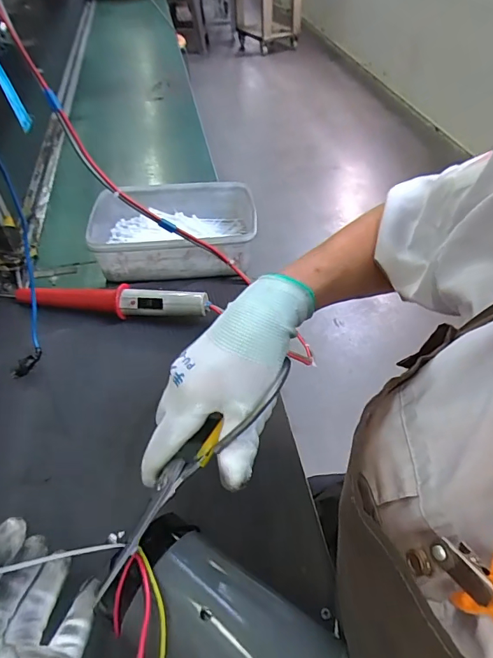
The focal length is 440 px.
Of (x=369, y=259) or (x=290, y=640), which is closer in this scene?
(x=290, y=640)

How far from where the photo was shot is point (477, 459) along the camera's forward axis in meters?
0.19

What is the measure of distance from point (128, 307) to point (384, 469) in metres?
0.39

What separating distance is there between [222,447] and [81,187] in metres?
0.69

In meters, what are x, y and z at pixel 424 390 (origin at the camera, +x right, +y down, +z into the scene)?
(0.088, 0.030, 0.216)

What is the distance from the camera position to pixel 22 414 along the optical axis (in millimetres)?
462

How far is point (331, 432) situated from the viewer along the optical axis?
127.0 centimetres

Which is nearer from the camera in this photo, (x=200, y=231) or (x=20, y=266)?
(x=20, y=266)

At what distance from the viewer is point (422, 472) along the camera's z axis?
0.21m

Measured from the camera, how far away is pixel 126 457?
425mm

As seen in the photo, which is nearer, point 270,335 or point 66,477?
point 270,335

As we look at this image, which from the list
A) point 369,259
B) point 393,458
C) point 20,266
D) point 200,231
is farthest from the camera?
point 200,231

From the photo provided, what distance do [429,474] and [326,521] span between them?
0.778ft

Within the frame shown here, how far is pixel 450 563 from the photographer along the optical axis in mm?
169

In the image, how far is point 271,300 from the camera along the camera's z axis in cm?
31.2

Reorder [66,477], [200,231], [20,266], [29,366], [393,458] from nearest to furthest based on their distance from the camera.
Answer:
[393,458] → [66,477] → [29,366] → [20,266] → [200,231]

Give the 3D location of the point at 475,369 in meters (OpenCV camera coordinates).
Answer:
(0.107, 0.019, 0.204)

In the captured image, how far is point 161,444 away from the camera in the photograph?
318 mm

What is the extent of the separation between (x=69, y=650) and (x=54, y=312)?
15.30 inches

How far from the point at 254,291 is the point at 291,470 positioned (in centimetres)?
16.6

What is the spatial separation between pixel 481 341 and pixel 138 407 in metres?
0.35

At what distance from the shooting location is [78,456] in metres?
0.43

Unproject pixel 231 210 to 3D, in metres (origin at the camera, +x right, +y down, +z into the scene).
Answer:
(-0.023, -0.183, 0.678)
